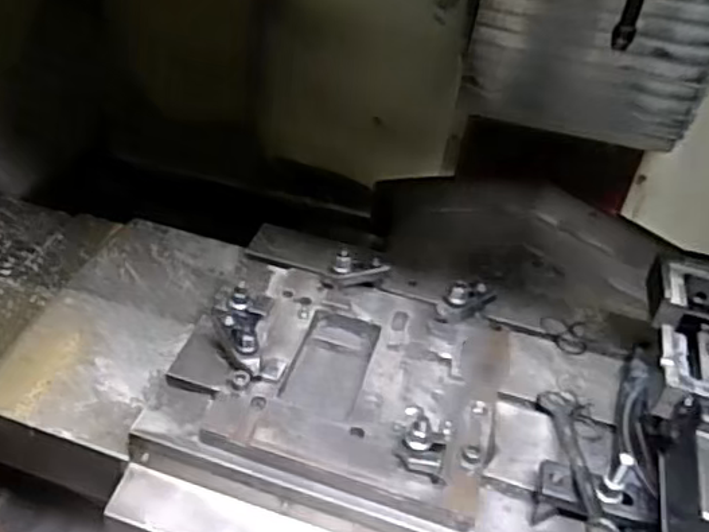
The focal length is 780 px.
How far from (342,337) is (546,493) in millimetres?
341

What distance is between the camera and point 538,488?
91.2 cm

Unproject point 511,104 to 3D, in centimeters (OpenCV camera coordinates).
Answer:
(30.8, -32.1, 159.0)

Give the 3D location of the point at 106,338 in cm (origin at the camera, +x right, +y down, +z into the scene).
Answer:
(-35.9, 10.6, 109.5)

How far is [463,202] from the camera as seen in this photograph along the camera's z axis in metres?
1.78

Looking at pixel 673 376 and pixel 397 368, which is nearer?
pixel 673 376

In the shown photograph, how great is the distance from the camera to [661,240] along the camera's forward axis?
170.2 centimetres

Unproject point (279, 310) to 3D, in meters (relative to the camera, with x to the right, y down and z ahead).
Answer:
(-0.106, 0.062, 1.080)

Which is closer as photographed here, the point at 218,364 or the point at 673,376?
the point at 673,376

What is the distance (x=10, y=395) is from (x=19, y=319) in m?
0.14

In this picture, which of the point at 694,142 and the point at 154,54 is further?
the point at 154,54

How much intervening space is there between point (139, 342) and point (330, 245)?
35.6 centimetres

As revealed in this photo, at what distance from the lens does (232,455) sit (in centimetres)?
92.8

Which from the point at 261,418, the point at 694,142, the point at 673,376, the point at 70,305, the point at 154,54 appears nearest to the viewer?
the point at 673,376

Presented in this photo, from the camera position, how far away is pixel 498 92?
1.58 metres

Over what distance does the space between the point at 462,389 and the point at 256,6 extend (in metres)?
1.05

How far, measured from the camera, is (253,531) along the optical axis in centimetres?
95.2

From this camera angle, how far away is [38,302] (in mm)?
1139

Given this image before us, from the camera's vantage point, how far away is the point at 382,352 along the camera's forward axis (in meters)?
1.05

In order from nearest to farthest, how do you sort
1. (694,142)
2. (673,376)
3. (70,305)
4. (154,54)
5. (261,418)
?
(673,376) → (261,418) → (70,305) → (694,142) → (154,54)

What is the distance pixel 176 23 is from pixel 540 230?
0.93 meters

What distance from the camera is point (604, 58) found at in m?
1.48

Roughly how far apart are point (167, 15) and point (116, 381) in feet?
3.30
